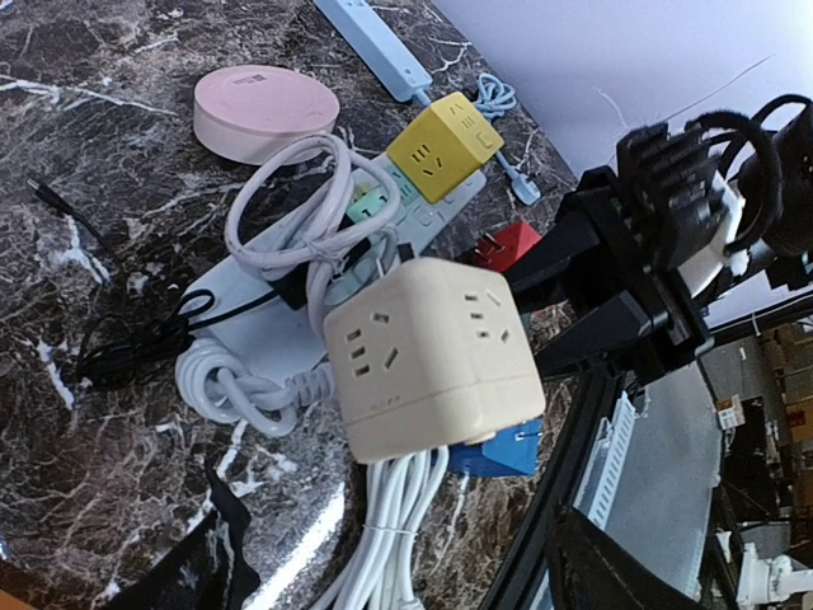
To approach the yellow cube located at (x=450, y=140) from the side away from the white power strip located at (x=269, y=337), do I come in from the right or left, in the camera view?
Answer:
right
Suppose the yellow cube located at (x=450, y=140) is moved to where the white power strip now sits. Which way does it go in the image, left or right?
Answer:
left
